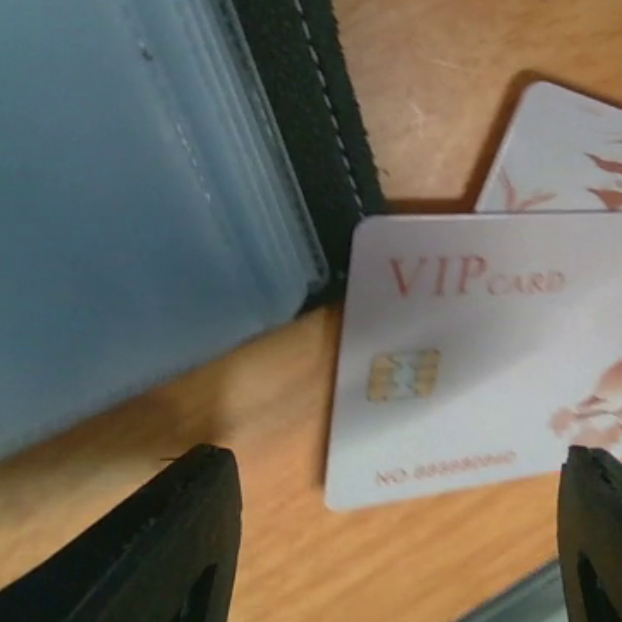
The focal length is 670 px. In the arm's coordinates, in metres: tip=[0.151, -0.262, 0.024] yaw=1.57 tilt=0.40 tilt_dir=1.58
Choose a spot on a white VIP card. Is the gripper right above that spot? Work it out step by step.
White VIP card: pixel (493, 329)
Where the gripper would land: (360, 413)
Offset right in the picture ≈ 0.023 m
Offset up in the picture ≈ 0.011 m
Picture right, in the arm's axes = (cos(yaw), sin(yaw)) = (cos(1.57), sin(1.57)) = (0.001, 1.000)
Picture up, in the arm's axes = (-sin(yaw), cos(yaw)) = (-1.000, 0.001)
Move = offset right · picture right + offset up · picture up = 0.023 · (0.001, 1.000) + 0.011 · (-1.000, 0.001) = (-0.011, 0.023) m
Goal = tip + move = (0.151, -0.262) + (-0.011, 0.023) = (0.140, -0.239) m
Length of the move = √((-0.011)² + 0.023²) = 0.025 m
Lined up (within 0.02 m)? 0.025 ≥ 0.02, so no
